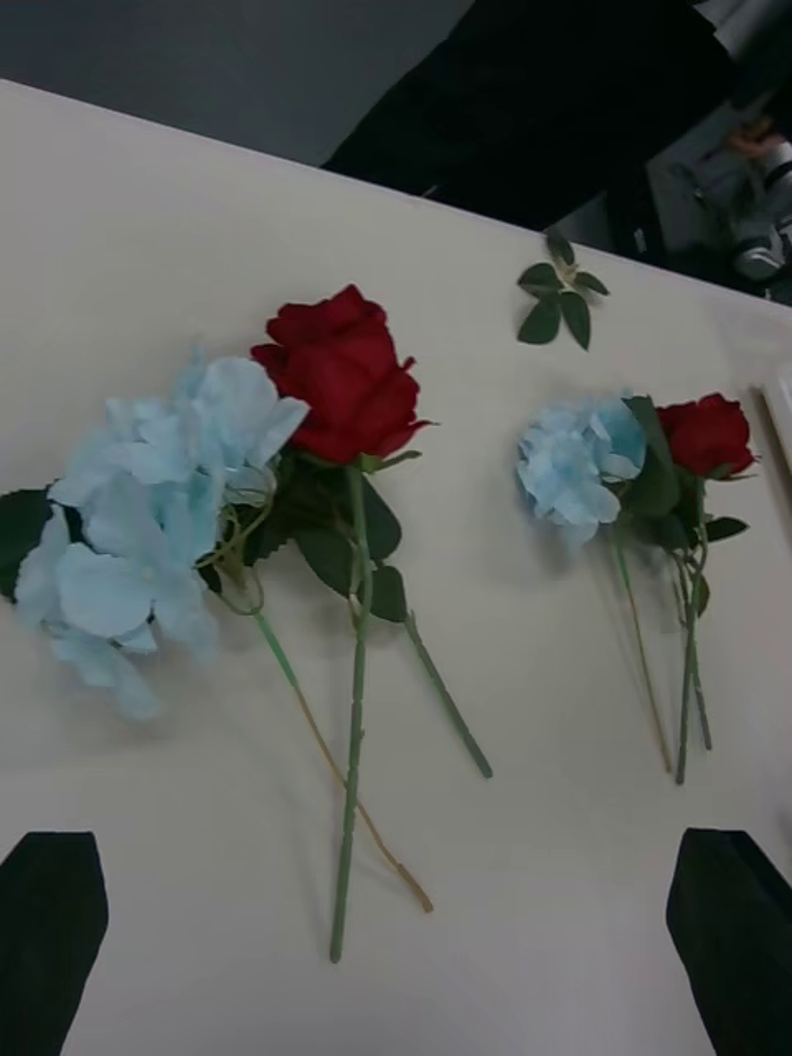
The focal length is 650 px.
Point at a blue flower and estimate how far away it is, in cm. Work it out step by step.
Position in the image: (565, 467)
Endpoints: (538, 515), (626, 406)
Size in the image = sqrt((626 - 538)**2 + (515 - 406)**2) = 140 px
Real size ~ 10.1 cm
Depth = focal length * real size / size in the image = 650 * 10.1 / 140 = 46.9 cm
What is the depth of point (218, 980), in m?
0.291
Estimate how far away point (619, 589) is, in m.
0.544
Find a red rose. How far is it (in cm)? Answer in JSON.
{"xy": [353, 383], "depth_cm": 30.1}
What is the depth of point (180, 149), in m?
0.400
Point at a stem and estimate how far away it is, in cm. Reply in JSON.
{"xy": [411, 624], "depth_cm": 40.2}
